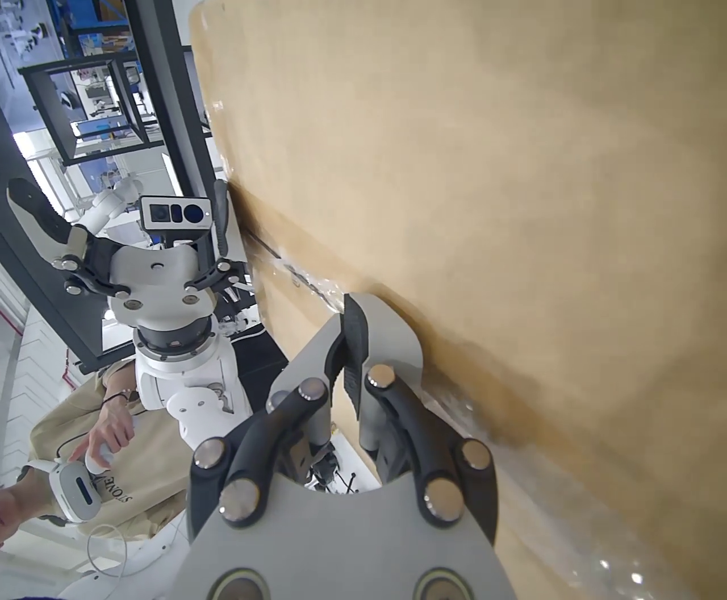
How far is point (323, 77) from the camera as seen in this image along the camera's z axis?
87 millimetres

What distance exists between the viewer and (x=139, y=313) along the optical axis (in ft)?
0.68

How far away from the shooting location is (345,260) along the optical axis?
4.80 inches

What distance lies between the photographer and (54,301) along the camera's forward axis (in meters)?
0.46

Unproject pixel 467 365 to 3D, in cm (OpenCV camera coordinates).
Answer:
(3.6, 2.2, 8.9)

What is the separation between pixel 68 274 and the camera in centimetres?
17.8

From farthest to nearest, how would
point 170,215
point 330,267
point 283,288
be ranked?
point 170,215 > point 283,288 > point 330,267

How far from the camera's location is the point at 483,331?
0.08 meters

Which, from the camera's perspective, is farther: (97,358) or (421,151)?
(97,358)

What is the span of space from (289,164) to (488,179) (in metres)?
0.10

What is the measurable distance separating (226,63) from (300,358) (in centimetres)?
15.5

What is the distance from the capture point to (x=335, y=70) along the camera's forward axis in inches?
3.24

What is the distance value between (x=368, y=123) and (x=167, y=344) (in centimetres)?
25.3

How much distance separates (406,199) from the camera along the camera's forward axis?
0.270 feet

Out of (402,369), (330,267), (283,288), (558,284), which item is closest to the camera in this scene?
(558,284)

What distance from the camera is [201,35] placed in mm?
141

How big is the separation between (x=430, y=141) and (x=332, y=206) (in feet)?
0.17

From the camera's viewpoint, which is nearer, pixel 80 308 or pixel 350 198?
pixel 350 198

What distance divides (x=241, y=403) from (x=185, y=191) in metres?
0.62

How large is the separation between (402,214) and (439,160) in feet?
0.07

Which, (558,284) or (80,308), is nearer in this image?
(558,284)

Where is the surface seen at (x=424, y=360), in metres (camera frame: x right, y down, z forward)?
(0.026, 0.024, 0.106)

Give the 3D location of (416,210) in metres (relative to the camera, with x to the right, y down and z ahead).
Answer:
(0.018, -0.026, 0.081)
